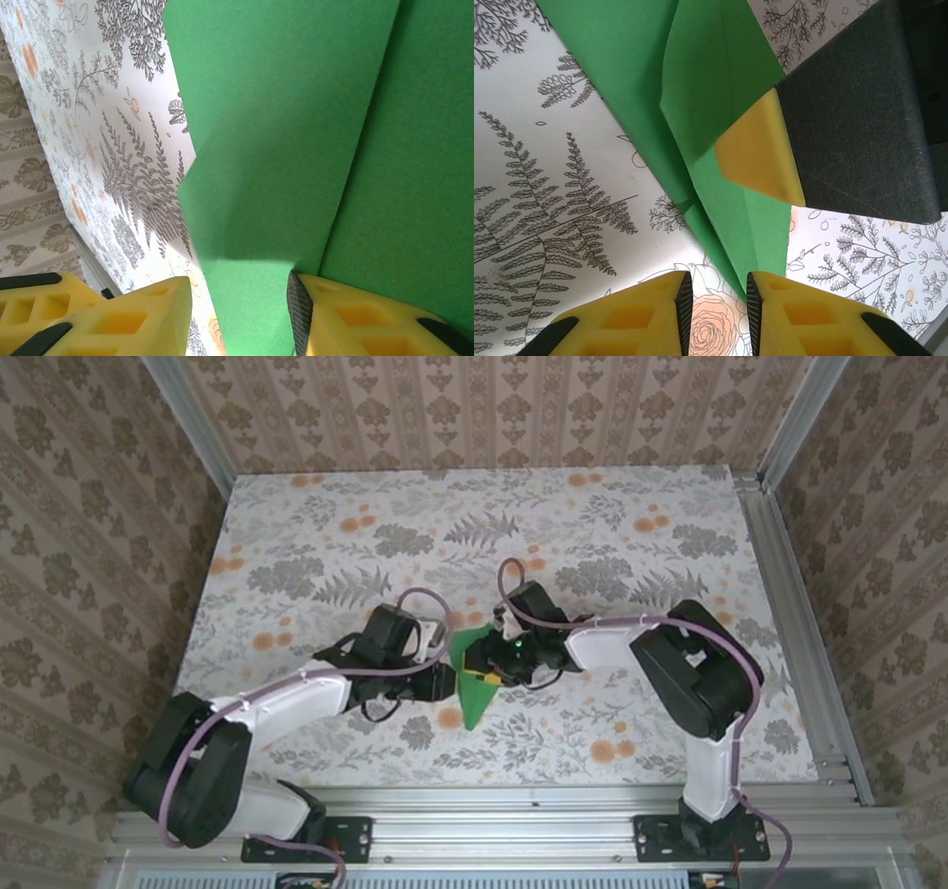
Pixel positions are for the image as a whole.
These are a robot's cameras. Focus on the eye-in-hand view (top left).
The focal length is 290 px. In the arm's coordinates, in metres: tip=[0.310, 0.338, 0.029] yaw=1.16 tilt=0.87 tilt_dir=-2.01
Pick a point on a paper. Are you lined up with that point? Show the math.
Paper: pixel (296, 133)
Going straight down, the gripper lands at: (262, 275)
Gap right in the image ≈ 0.009 m
Gap up in the image ≈ 0.051 m
Image right, in the arm's axes = (cos(yaw), sin(yaw)) = (cos(1.16), sin(1.16)) = (0.399, 0.917)
Image up, in the arm's axes = (-sin(yaw), cos(yaw)) = (-0.917, 0.399)
Move = gap right * image right + gap up * image up = 0.009 * (0.399, 0.917) + 0.051 * (-0.917, 0.399) = (-0.043, 0.029) m
New position = tip + move = (0.310, 0.338) + (-0.043, 0.029) = (0.267, 0.367) m
Length of the move = sqrt((-0.043)^2 + 0.029^2) = 0.052 m
Lined up (within 0.02 m)? 0.052 >= 0.02, so no
